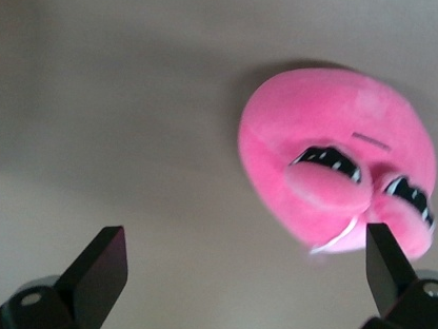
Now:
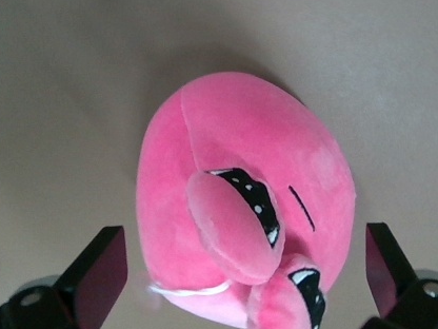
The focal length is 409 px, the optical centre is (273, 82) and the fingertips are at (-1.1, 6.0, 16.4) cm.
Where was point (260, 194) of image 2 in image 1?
[333, 154]
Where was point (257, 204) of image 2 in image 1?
[335, 162]
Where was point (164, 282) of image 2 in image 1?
[319, 242]
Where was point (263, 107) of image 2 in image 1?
[301, 93]
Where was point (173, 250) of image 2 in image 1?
[308, 221]
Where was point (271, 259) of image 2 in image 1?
[363, 190]
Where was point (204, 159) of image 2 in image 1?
[286, 154]
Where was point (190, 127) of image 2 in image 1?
[264, 139]
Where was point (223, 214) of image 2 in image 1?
[315, 183]
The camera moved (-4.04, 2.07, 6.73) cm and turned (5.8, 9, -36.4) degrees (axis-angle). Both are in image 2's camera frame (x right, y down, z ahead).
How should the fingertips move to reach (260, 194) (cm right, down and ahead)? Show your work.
In image 1: (333, 154)
Lens distortion: small
Corrected for the turn = (333, 154) rotated by (-5.8, -9, 36.4) degrees = (205, 197)
Parallax in x = 205 - 260 = -55 px
Pixels from centre = 205 - 273 = -68 px
Depth = (focal length * move right - pixels from centre * move ahead) / parallax = (409 * (-4.04) - (-68) * 6.73) / (-55) = (-1652.36 - (-457.64)) / (-55) = -1194.72 / (-55) = 21.7 cm
Right of the camera = (x - centre x) * depth / focal length = (260 - 273) * 21.7 / 409 = -0.7 cm
Down from the camera = (y - centre y) * depth / focal length = (194 - 82) * 21.7 / 409 = 5.9 cm
From the fingertips = (right, down, depth) - fingertips = (-0.7, 5.9, 21.7) - (-1.1, 6.0, 16.4) = (0.4, -0.1, 5.3) cm
Between the fingers? no
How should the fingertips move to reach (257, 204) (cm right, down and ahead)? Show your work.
In image 1: (335, 162)
Lens distortion: small
Corrected for the turn = (335, 162) rotated by (-5.8, -9, 36.4) degrees = (201, 205)
Parallax in x = 201 - 257 = -56 px
Pixels from centre = 201 - 273 = -72 px
Depth = (focal length * move right - pixels from centre * move ahead) / parallax = (409 * (-4.04) - (-72) * 6.73) / (-56) = (-1652.36 - (-484.56)) / (-56) = -1167.8 / (-56) = 20.9 cm
Right of the camera = (x - centre x) * depth / focal length = (257 - 273) * 20.9 / 409 = -0.8 cm
Down from the camera = (y - centre y) * depth / focal length = (204 - 82) * 20.9 / 409 = 6.2 cm
From the fingertips = (right, down, depth) - fingertips = (-0.8, 6.2, 20.9) - (-1.1, 6.0, 16.4) = (0.3, 0.2, 4.5) cm
Between the fingers? no
